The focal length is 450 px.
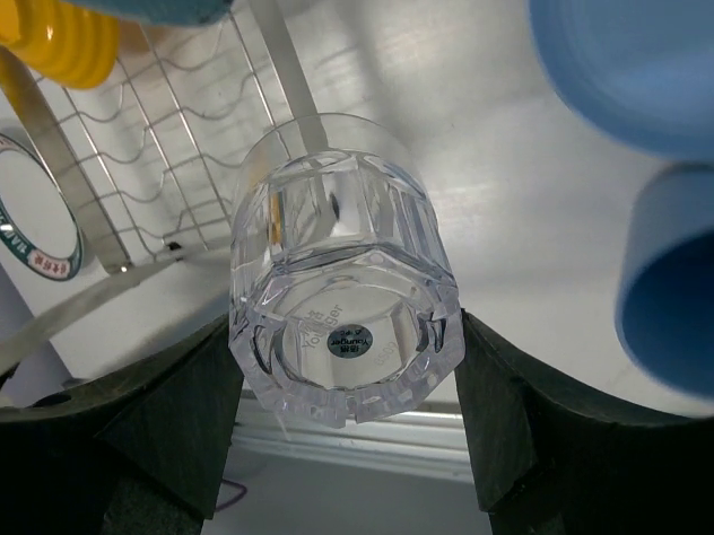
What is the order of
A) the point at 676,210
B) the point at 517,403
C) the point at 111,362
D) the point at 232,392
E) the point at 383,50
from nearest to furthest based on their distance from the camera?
the point at 517,403 < the point at 232,392 < the point at 676,210 < the point at 383,50 < the point at 111,362

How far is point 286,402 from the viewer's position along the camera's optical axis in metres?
0.126

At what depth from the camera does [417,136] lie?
0.325 m

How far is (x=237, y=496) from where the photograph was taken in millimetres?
698

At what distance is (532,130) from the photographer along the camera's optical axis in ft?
0.947

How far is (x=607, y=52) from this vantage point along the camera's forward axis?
24.6 cm

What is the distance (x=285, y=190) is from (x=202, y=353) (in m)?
0.052

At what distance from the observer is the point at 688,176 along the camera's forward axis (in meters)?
0.238

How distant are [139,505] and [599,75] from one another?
29.2 centimetres

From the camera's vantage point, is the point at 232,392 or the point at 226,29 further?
the point at 226,29

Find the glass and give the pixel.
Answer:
(340, 325)

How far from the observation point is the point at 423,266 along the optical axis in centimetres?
11.5

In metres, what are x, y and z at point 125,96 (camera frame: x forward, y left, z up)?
(0.430, 0.224, 0.166)

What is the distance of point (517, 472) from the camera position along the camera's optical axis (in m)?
0.084

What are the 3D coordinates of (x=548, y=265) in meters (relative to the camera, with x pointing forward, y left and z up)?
(0.324, -0.141, 0.001)

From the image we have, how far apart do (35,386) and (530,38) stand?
90.1 cm

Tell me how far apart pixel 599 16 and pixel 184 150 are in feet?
1.164

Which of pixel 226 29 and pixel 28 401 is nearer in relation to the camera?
pixel 226 29
